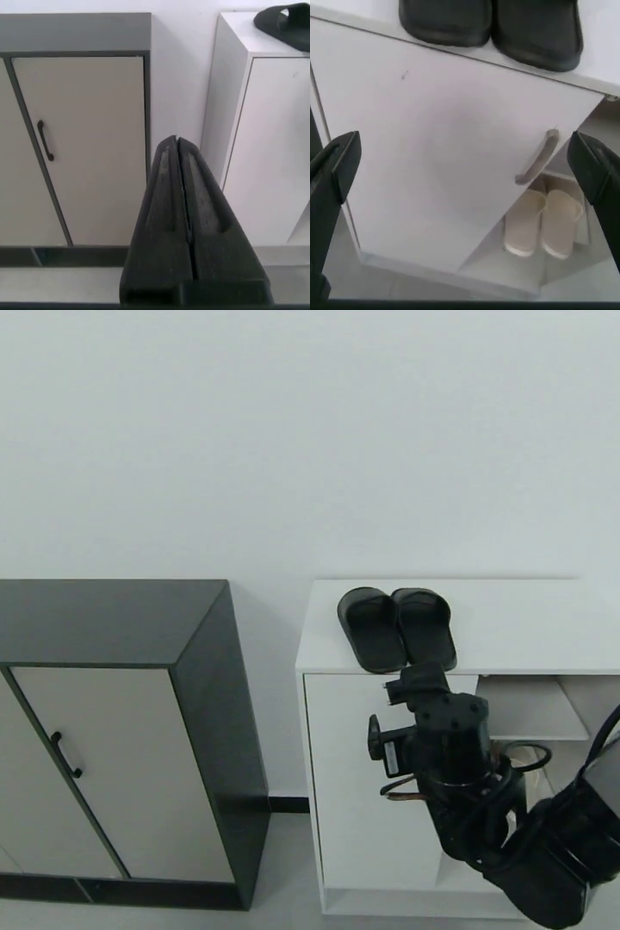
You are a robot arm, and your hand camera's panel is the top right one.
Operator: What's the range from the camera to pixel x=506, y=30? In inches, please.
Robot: 10.0 in
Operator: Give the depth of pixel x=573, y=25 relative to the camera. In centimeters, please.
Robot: 26.9 cm
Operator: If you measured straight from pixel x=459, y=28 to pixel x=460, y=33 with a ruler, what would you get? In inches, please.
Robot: 0.2 in
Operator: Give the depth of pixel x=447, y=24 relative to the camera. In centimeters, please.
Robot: 24.3 cm
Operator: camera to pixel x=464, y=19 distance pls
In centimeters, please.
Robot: 24.8 cm
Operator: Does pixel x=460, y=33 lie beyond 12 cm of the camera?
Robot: yes
